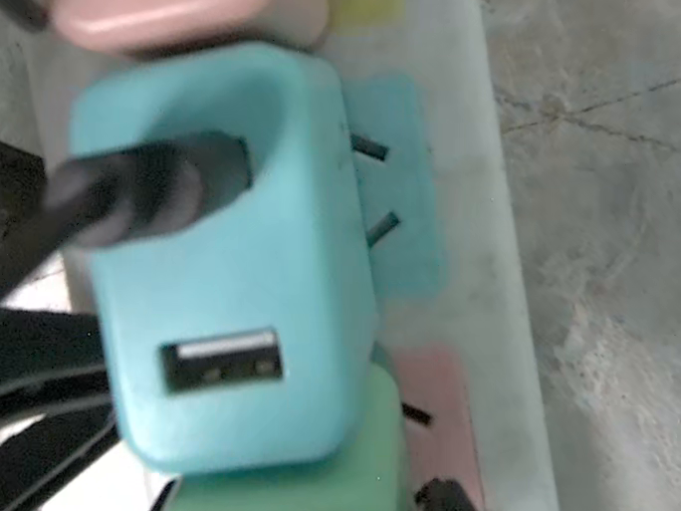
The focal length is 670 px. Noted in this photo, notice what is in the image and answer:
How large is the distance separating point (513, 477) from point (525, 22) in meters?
0.08

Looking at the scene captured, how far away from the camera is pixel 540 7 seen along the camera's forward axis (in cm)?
13.3

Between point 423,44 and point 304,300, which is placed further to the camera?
point 423,44

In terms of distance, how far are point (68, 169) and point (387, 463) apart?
4.5 cm

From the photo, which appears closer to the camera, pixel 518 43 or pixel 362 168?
pixel 362 168

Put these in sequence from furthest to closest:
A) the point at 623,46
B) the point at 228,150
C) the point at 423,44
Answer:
the point at 623,46 → the point at 423,44 → the point at 228,150

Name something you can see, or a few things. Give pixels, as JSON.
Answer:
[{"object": "strip", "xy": [462, 67]}]

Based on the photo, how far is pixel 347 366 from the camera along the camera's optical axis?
7.3 centimetres

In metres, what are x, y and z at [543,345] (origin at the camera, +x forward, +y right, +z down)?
(0.146, 0.041, 0.016)

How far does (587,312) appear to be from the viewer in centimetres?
14.4

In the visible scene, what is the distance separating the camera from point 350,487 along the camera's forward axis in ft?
0.24

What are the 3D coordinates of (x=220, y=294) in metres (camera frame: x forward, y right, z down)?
(0.069, -0.012, 0.003)

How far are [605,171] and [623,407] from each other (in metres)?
0.04

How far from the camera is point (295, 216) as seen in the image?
0.07 metres

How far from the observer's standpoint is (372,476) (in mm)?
74

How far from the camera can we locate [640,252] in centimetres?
14.2

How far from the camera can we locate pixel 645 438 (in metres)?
0.15
